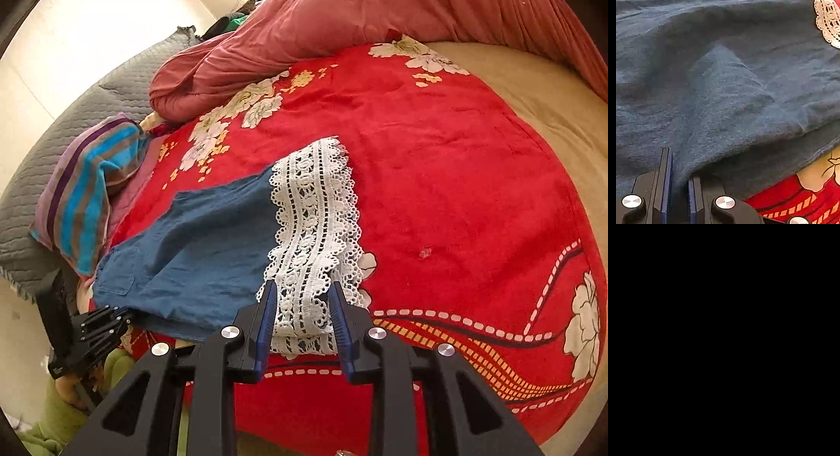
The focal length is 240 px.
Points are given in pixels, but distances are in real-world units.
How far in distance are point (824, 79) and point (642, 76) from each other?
0.151 metres

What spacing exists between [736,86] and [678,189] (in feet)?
0.271

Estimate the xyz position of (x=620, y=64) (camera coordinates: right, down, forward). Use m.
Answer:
(-0.072, -0.032, 0.147)

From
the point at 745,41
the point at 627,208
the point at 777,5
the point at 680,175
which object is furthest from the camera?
the point at 777,5

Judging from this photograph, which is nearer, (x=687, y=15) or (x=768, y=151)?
(x=768, y=151)

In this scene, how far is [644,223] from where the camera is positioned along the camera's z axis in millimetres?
69

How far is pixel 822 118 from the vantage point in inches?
6.67

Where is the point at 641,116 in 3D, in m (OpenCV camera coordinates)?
(-0.051, 0.003, 0.135)

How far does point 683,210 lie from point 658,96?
0.247 ft

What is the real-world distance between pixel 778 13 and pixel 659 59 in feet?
0.444

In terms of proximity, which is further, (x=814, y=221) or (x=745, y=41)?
(x=745, y=41)

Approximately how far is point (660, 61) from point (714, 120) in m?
0.061

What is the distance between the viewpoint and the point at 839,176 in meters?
0.162

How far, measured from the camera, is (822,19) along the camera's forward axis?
0.827ft

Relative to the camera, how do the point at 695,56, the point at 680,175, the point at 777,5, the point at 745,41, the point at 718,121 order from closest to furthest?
the point at 680,175 < the point at 718,121 < the point at 695,56 < the point at 745,41 < the point at 777,5

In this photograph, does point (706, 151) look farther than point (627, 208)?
Yes

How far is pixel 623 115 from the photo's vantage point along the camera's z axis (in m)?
0.130

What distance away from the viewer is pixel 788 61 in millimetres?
203

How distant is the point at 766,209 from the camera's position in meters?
0.136

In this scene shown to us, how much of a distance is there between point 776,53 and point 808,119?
71 millimetres

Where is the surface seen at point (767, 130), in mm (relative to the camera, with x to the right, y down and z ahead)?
(23, 11, 139)

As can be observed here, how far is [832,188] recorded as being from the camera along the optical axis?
0.514 feet

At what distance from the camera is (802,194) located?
14.8cm
